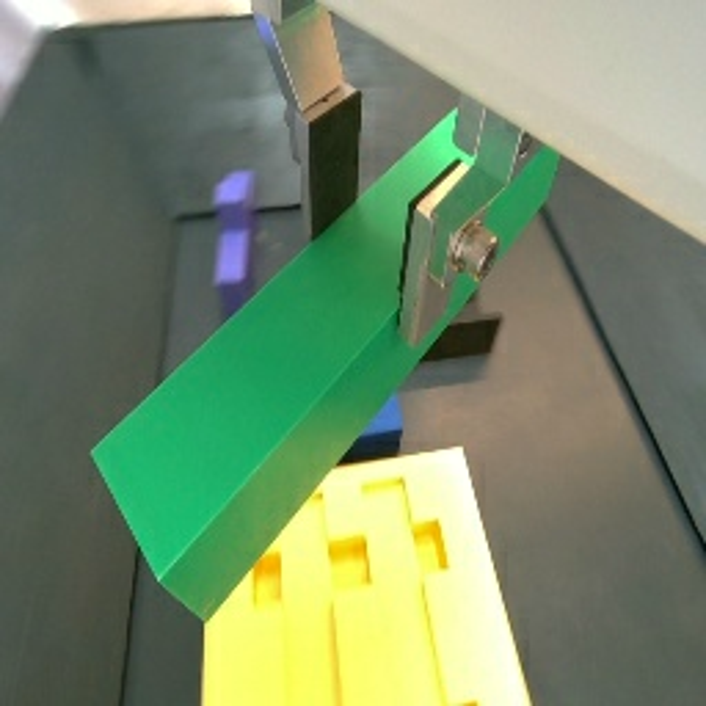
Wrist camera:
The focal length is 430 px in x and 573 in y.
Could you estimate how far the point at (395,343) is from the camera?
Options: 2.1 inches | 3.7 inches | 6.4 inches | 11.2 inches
6.4 inches
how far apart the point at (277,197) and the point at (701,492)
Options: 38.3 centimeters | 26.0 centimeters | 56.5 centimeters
56.5 centimeters
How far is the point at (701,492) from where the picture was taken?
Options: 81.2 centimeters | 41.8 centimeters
41.8 centimeters
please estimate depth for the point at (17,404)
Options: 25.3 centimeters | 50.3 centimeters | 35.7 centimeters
35.7 centimeters
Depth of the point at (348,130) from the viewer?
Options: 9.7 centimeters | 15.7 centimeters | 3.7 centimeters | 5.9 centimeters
15.7 centimeters
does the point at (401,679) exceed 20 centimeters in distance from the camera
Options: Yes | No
Yes
